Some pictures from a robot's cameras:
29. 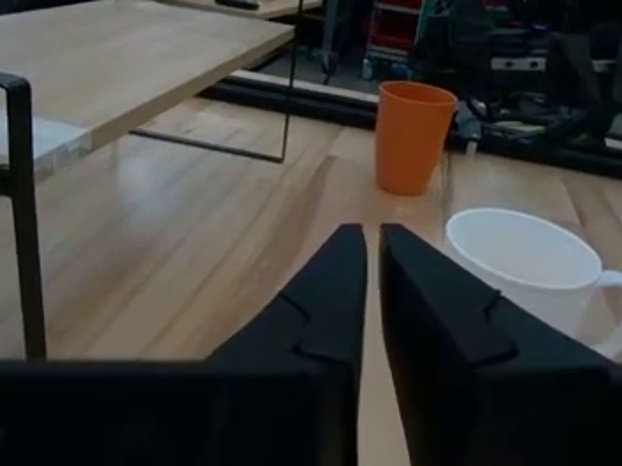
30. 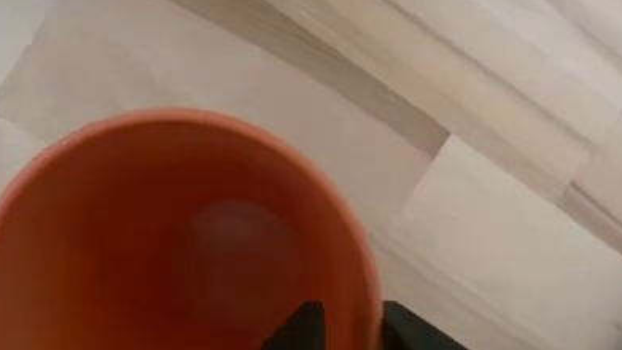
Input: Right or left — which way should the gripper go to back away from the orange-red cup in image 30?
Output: Right.
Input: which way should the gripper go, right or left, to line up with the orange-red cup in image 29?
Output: Right.
